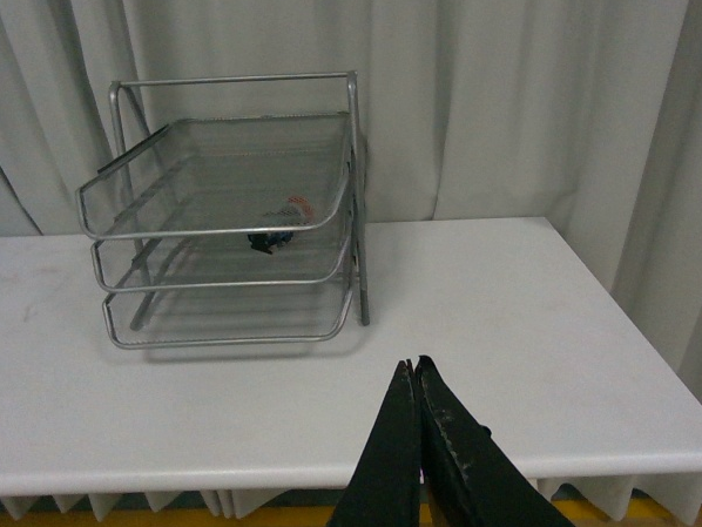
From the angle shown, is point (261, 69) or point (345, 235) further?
point (261, 69)

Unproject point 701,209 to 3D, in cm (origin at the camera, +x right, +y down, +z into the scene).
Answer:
(50.9, -7.9, 66.7)

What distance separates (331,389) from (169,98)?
41.5cm

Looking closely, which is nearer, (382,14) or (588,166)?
(382,14)

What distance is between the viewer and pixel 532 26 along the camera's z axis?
59.8cm

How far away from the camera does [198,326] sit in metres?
0.56

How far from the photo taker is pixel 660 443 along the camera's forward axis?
1.311 ft

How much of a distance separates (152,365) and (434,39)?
0.53 m

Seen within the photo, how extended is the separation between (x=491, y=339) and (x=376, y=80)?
373mm

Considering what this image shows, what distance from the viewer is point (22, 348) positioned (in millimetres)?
535

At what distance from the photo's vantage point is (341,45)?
2.023ft

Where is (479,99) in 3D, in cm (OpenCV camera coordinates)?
(17.8, -22.8, 64.5)

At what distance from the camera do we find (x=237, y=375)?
487 millimetres

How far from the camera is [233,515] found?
3.660 ft

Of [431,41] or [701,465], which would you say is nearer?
[701,465]

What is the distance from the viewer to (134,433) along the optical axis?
1.408 feet

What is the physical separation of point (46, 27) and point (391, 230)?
0.53 metres
